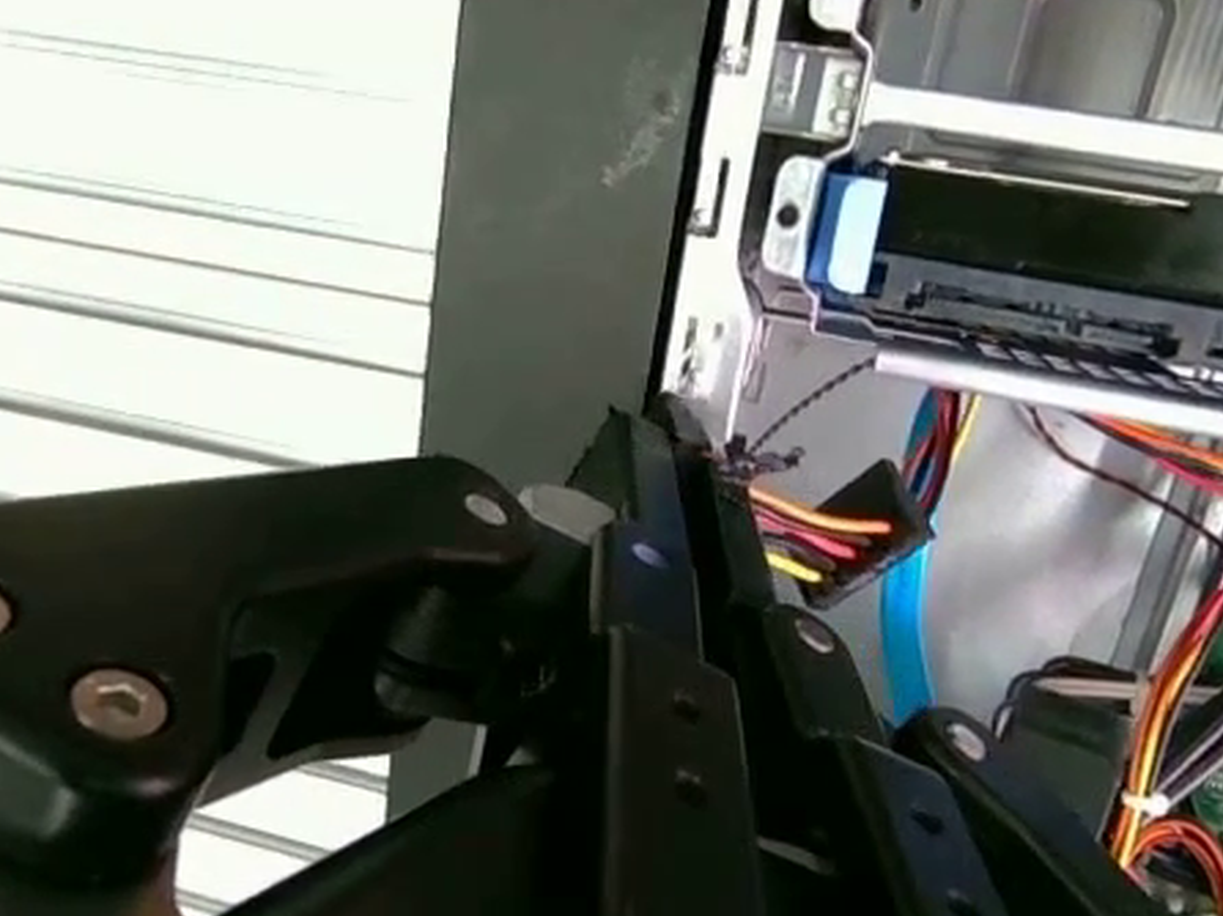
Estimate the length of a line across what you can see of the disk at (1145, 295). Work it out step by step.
Actual size ≈ 2.5 cm
Opposite edges: (1132, 363), (1165, 193)
Apparent size = √((1165 − 1132)² + (363 − 193)²) = 173 px
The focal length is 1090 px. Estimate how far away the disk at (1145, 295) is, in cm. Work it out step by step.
Depth = focal length × actual size ÷ apparent size = 1090 × 2.5 ÷ 173 = 15.8 cm
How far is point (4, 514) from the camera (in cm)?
7.8
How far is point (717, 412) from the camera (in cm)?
16.9
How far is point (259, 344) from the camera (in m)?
0.37
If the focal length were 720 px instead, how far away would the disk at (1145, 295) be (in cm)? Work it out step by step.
Depth = focal length × actual size ÷ apparent size = 720 × 2.5 ÷ 173 = 10.4 cm
